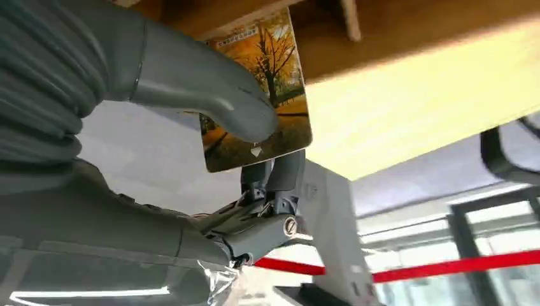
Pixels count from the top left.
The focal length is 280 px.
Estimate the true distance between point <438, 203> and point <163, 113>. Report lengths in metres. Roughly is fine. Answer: 2.73 m
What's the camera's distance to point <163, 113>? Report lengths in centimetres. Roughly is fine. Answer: 141 cm
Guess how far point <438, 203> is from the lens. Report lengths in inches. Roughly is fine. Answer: 109 in
